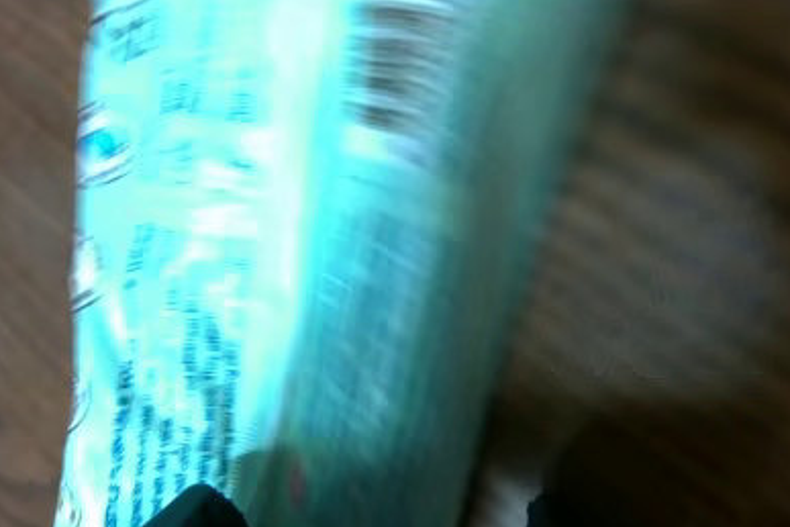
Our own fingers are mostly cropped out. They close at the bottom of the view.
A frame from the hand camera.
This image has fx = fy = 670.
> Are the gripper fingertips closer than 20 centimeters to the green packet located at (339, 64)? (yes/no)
yes
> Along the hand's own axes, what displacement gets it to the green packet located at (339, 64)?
left by 0.6 centimeters, then up by 5.9 centimeters, then forward by 3.2 centimeters
